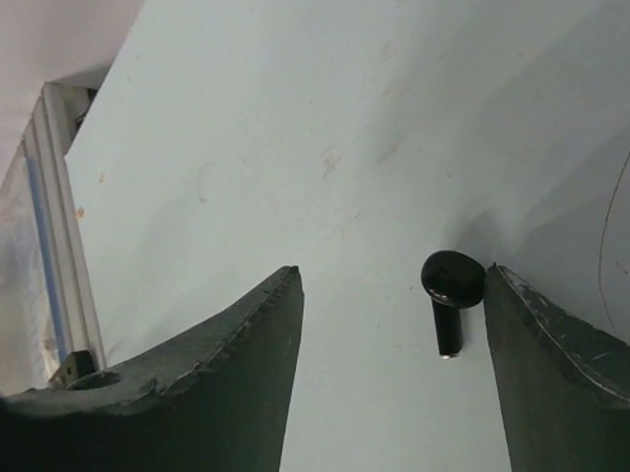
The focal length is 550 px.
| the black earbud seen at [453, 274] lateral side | Right |
